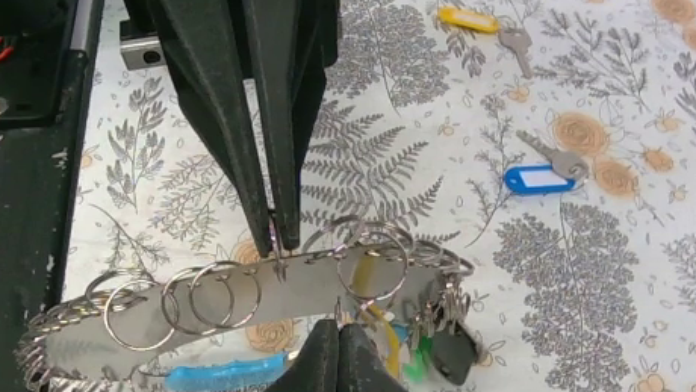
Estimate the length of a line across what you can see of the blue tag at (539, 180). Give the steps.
Actual size ≈ 4.3 cm
Opposite edges: (504, 180), (569, 180)
Size in the image = 569 - 504 = 65 px
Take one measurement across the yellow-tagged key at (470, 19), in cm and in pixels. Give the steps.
Actual size ≈ 4.6 cm
Opposite edges: (439, 12), (498, 26)
Size in the image = sqrt((498 - 439)^2 + (26 - 12)^2) = 61 px
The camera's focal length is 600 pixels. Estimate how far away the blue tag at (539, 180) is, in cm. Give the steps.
Depth = focal length * actual size / size in the image = 600 * 4.3 / 65 = 39.7 cm
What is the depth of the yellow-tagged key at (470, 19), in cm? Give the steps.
Depth = focal length * actual size / size in the image = 600 * 4.6 / 61 = 45.2 cm
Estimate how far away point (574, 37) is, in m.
0.459
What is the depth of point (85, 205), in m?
0.356
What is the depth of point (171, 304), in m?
0.187
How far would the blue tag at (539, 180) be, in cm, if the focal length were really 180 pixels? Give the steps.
Depth = focal length * actual size / size in the image = 180 * 4.3 / 65 = 11.9 cm
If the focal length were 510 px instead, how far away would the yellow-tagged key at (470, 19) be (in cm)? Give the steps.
Depth = focal length * actual size / size in the image = 510 * 4.6 / 61 = 38.5 cm
